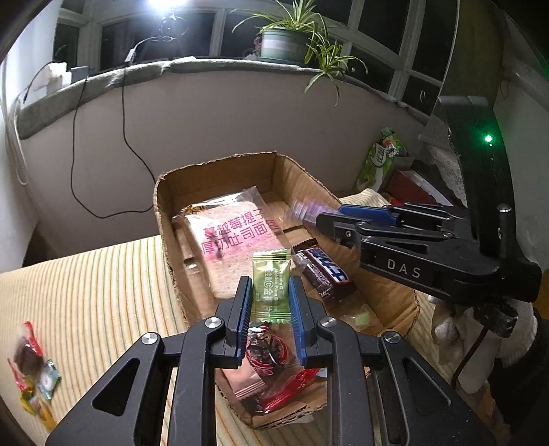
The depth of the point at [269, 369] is 12 cm.
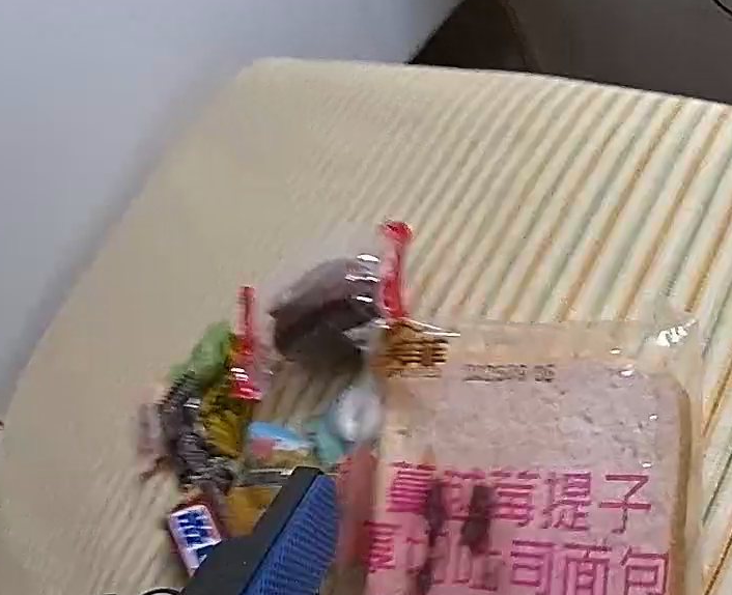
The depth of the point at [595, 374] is 13 cm.
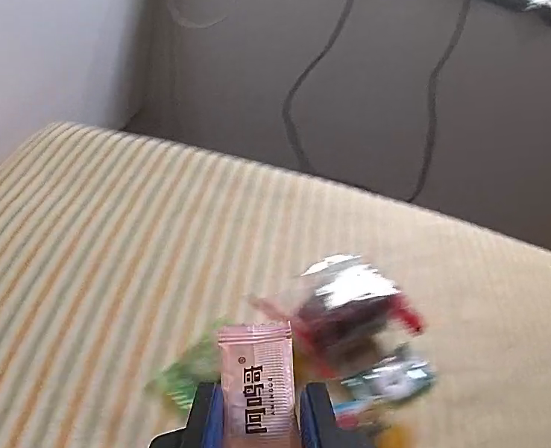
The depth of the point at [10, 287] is 20 cm.
